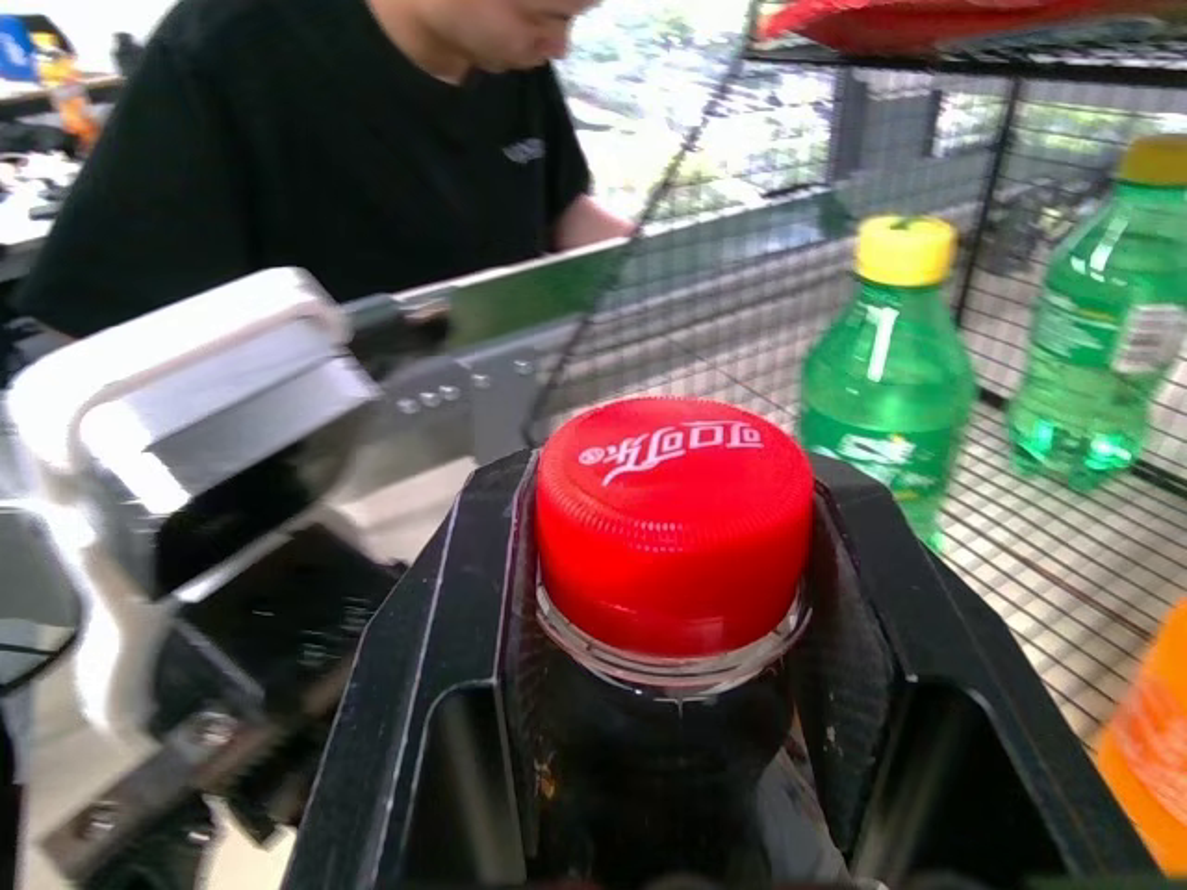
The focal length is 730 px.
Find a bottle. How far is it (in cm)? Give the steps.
Pixel: (887, 371)
Opposite edges: (810, 354), (974, 392)
Apparent span = sqrt((974 - 810)**2 + (392 - 354)**2) = 168 px
Physical span ~ 5.6 cm
Distance from the camera = focal length * physical span / apparent span = 730 * 5.6 / 168 = 24.3 cm
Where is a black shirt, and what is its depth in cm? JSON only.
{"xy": [273, 138], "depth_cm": 60.3}
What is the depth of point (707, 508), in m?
0.070
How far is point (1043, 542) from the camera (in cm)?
33.1
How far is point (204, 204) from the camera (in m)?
0.587
